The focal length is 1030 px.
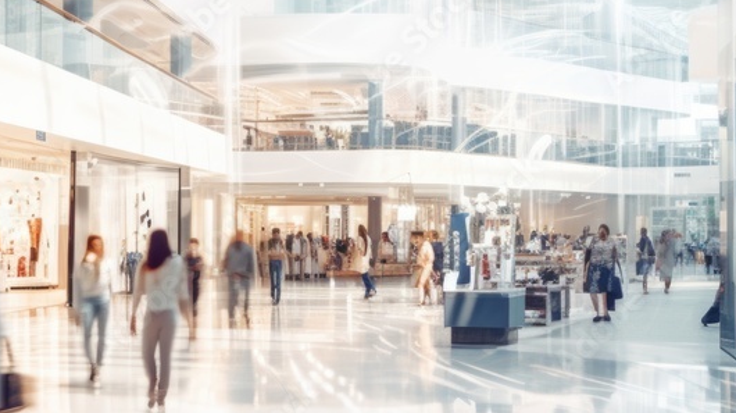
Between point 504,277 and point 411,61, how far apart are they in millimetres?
19322

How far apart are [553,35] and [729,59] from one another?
35.4m

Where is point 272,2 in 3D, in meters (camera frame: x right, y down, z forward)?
(-3.37, -7.21, 36.10)

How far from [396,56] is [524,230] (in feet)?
44.7

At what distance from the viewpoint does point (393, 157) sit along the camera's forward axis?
3572cm

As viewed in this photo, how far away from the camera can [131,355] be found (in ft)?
43.6

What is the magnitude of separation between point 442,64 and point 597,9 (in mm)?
13361

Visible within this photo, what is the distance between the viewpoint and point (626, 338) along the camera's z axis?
15874mm

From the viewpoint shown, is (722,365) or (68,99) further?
(68,99)

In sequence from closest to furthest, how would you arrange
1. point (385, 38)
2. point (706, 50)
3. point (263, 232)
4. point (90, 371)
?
point (90, 371), point (706, 50), point (385, 38), point (263, 232)

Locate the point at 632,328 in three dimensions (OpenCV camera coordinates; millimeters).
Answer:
(4456, 2065, 17661)

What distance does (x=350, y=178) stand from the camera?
35498 mm

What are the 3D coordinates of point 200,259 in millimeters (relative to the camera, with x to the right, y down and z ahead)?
(-2605, 821, 15831)

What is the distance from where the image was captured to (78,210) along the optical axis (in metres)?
19.9

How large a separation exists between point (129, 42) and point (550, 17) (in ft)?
82.8

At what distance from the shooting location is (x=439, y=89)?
39457 millimetres

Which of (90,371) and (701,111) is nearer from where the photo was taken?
(90,371)

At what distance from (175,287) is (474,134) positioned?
31.5 m

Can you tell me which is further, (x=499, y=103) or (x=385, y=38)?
(x=499, y=103)

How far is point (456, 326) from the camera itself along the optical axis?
14.3 m

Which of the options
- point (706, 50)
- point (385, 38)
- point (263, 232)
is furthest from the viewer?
point (263, 232)

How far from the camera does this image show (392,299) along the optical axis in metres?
24.4

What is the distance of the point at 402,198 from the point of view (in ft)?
130
